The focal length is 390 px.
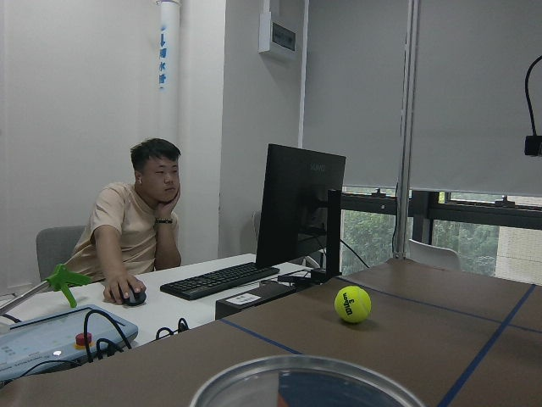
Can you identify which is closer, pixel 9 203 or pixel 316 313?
pixel 316 313

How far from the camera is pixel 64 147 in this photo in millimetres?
2256

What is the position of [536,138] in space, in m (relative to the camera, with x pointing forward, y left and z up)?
(0.694, -0.471, 0.118)

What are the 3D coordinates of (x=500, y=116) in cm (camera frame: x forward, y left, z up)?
(216.2, -126.7, 48.8)

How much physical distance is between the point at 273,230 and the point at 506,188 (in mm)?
1731

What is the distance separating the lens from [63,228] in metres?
1.76

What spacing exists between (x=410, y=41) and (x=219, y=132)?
51.66 inches

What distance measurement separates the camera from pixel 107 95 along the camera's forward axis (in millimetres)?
2403

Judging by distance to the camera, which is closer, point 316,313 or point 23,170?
point 316,313

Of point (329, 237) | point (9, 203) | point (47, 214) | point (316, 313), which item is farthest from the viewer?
point (47, 214)

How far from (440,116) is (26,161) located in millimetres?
2359

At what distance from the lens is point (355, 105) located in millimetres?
2640

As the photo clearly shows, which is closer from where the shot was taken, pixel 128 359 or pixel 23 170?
pixel 128 359

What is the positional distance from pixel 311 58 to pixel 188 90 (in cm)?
94.0

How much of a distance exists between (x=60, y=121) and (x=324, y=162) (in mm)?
1717

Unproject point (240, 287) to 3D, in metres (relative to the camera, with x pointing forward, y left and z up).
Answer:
(1.278, 0.098, -0.266)

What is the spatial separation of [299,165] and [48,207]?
1753 mm

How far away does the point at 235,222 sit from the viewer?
8.079 ft

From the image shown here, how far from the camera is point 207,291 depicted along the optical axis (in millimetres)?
1182

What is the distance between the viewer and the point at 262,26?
97.57 inches

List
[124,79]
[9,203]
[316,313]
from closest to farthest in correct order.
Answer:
[316,313] < [9,203] < [124,79]

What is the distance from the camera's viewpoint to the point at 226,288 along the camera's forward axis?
124.6 centimetres

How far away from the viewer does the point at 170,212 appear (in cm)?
161.0
